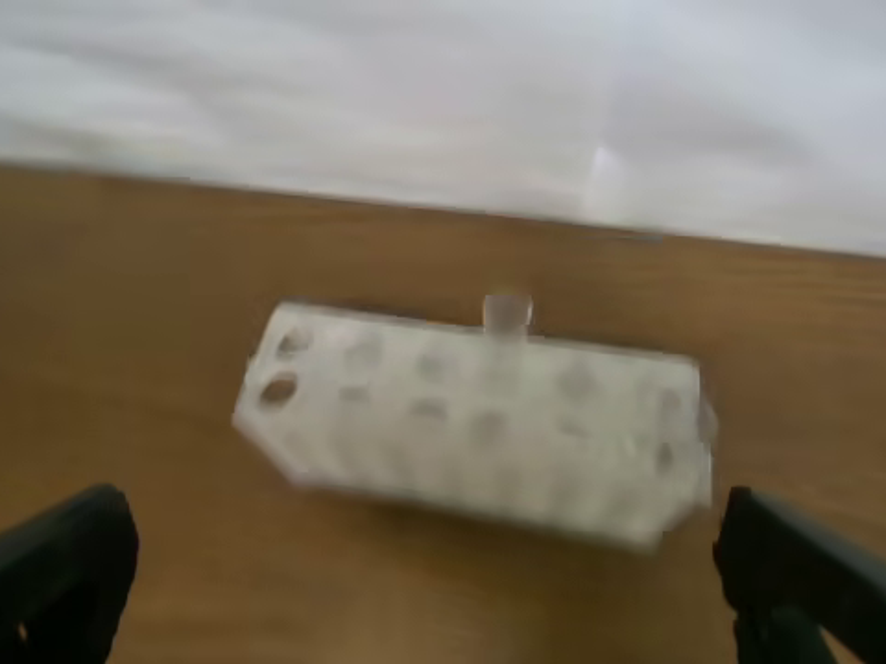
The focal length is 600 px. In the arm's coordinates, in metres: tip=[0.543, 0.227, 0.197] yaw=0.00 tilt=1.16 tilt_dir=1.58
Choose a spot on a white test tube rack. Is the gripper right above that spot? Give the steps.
White test tube rack: pixel (471, 425)
Going straight down, the gripper lands at: (476, 643)
Offset right in the picture ≈ 0.002 m
Offset up in the picture ≈ 0.069 m
Picture right, in the arm's axes = (cos(yaw), sin(yaw)) = (cos(0.00), sin(0.00)) = (1.000, 0.000)
Picture up, in the arm's axes = (-sin(yaw), cos(yaw)) = (0.000, 1.000)
Move = offset right · picture right + offset up · picture up = 0.002 · (1.000, 0.000) + 0.069 · (0.000, 1.000) = (0.002, 0.069) m
Goal = tip + move = (0.543, 0.227) + (0.002, 0.069) = (0.545, 0.296) m
Length of the move = √(0.002² + 0.069²) = 0.069 m
Lined up (within 0.02 m)? 0.069 ≥ 0.02, so no
